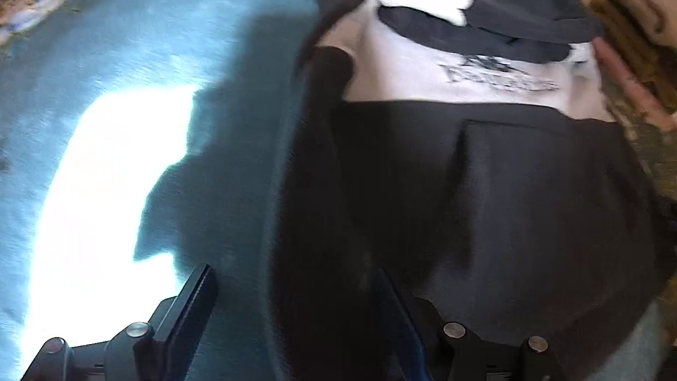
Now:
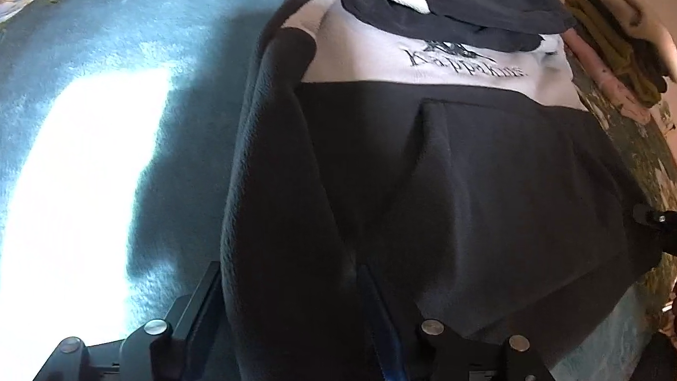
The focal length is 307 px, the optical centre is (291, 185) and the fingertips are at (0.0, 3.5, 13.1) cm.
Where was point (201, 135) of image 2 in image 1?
[234, 155]
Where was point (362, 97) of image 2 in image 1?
[403, 118]
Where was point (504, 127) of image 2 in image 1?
[539, 146]
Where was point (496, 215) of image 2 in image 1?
[533, 240]
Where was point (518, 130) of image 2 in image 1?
[552, 148]
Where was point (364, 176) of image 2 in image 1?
[408, 202]
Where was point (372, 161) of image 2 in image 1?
[415, 187]
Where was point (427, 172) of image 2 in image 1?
[466, 200]
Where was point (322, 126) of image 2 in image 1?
[363, 149]
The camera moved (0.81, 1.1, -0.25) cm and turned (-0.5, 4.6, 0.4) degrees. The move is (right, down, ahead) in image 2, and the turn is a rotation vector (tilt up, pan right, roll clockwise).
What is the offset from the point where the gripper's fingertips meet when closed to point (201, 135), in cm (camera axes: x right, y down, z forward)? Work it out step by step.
In image 1: (234, 155)
Lens distortion: too large to triangulate
Depth by eye ≈ 15.9 cm
Right of the camera ≈ -4.8 cm
Down from the camera ≈ -2.7 cm
Offset = (right, down, depth) - fingertips = (-4.8, -2.7, 15.9) - (0.0, 3.5, 13.1) = (-4.8, -6.2, 2.8) cm
Between the fingers? no
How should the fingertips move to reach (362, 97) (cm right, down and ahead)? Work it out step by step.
In image 1: (403, 118)
Lens distortion: small
Corrected for the turn = (403, 118) rotated by (0.5, -4.6, -0.4) degrees = (376, 116)
Disparity in y = 116 - 97 = 19 px
Pixels from centre = 116 - 185 = -69 px
Depth = (focal length · move down - pixels from centre · move ahead) / disparity = (307 · 1.1 - (-69) · (-0.25)) / 19 = (337.7 - 17.25) / 19 = 320.45 / 19 = 16.9 cm
Right of the camera ≈ 4.1 cm
Down from the camera ≈ -5.1 cm
Offset = (right, down, depth) - fingertips = (4.1, -5.1, 16.9) - (0.0, 3.5, 13.1) = (4.1, -8.6, 3.8) cm
Between the fingers? no
